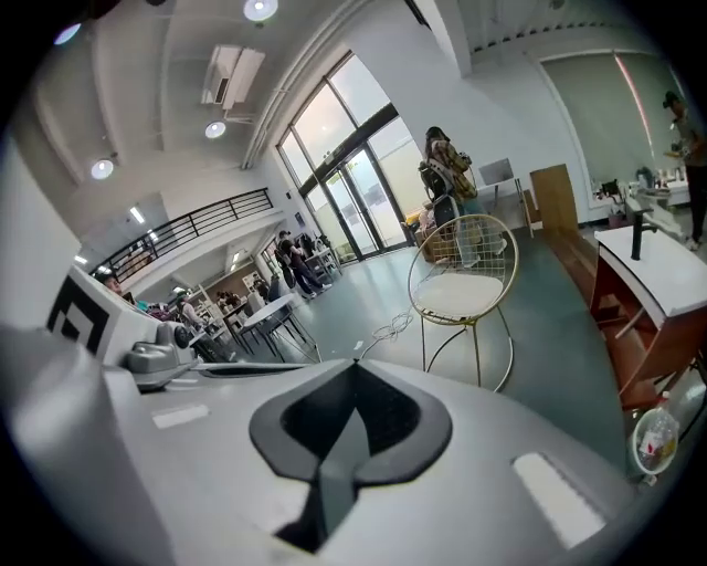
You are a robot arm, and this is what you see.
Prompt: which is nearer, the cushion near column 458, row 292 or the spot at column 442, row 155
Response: the cushion near column 458, row 292

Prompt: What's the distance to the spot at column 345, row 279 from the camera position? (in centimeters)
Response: approx. 353.5 cm

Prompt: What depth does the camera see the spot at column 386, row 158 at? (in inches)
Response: approx. 109.6 in

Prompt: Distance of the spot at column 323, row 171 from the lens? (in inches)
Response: approx. 142.3 in

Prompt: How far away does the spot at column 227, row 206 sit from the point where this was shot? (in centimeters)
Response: approx. 400.6 cm

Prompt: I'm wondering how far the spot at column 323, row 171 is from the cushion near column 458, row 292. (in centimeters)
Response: approx. 420.8 cm

